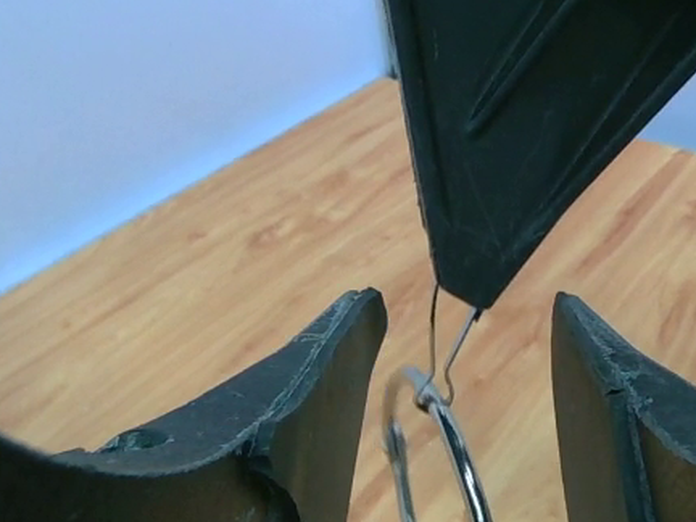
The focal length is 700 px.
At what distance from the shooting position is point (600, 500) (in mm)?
92

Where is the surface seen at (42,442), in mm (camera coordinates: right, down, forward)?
(-219, 131, 556)

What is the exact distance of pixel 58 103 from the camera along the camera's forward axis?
72.0cm

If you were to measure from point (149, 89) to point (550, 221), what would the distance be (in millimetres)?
720

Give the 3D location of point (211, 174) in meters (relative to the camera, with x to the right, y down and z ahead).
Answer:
(-0.155, -0.101, 0.844)

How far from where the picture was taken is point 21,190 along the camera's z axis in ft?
2.373

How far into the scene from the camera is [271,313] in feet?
2.060

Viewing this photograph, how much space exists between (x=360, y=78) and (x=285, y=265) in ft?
1.411

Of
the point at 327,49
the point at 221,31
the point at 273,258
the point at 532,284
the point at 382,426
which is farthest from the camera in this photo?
the point at 327,49

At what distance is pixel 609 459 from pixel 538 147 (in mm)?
60

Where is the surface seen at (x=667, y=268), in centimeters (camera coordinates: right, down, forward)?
(28.3, 0.7, 58.4)

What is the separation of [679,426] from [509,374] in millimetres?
456

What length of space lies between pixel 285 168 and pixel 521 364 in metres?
0.414

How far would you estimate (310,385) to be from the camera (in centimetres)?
9.6

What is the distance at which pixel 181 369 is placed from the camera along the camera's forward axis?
23.25 inches

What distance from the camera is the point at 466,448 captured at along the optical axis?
46.8cm

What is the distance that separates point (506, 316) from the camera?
1.878ft

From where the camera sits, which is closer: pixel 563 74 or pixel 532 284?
pixel 563 74

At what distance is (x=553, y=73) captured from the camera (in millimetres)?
118

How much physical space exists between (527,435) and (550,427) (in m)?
0.017

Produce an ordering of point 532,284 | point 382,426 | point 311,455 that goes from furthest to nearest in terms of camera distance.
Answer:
point 532,284 → point 382,426 → point 311,455

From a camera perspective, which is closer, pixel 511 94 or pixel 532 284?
pixel 511 94
